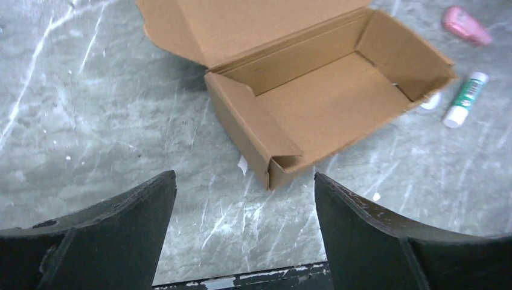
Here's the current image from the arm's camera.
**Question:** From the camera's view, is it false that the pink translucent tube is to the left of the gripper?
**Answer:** yes

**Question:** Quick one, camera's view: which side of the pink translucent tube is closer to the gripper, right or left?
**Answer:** left

